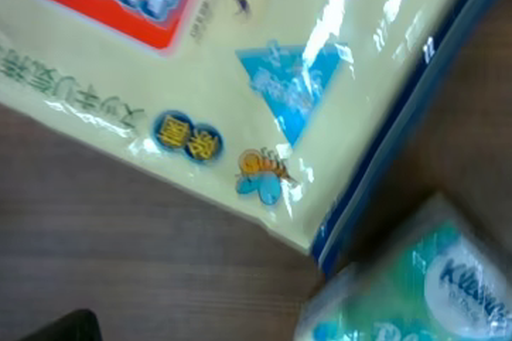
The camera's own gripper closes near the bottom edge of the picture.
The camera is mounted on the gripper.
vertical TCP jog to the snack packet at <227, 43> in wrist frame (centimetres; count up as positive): 5
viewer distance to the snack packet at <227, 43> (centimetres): 12
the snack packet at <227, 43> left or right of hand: left
